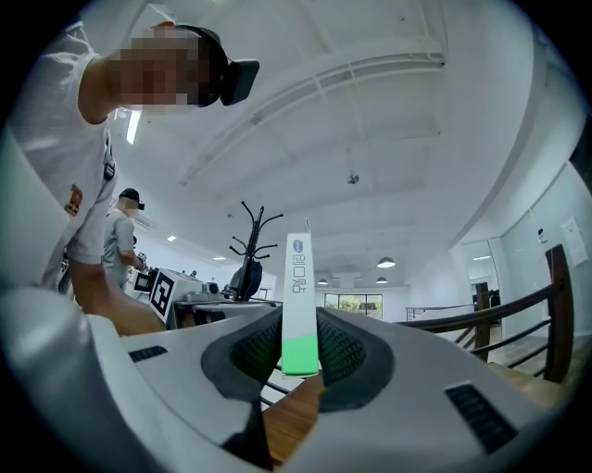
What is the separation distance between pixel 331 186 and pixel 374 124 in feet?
5.502

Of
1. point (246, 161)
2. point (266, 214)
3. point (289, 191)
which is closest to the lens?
point (246, 161)

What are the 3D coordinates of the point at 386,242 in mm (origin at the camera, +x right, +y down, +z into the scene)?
(3349, 198, 4632)

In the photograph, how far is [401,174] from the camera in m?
2.631

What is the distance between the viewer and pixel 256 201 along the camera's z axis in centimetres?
395.9

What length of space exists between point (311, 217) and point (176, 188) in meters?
4.304

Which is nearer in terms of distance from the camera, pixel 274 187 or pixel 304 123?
pixel 304 123

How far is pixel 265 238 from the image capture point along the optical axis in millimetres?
5428

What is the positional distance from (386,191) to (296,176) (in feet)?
7.610

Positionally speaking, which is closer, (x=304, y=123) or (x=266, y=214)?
(x=304, y=123)

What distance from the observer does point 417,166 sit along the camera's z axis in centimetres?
234.1

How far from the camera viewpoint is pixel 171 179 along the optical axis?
10.112 feet

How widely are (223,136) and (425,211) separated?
513.9 cm

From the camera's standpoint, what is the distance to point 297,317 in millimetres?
89

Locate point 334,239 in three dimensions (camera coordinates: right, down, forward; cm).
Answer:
(142.1, 10.1, 500.3)

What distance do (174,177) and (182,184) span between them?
32.0cm

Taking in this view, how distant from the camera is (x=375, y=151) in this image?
93.09 inches

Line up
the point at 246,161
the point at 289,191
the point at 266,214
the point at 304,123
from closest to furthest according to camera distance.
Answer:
the point at 304,123
the point at 246,161
the point at 289,191
the point at 266,214

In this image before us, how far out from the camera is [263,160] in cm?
287.6

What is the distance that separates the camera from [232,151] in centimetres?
265.1

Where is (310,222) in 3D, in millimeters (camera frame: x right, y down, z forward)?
(479, -450, 4495)

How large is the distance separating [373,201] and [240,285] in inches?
149.40

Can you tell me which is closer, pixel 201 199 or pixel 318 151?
pixel 318 151
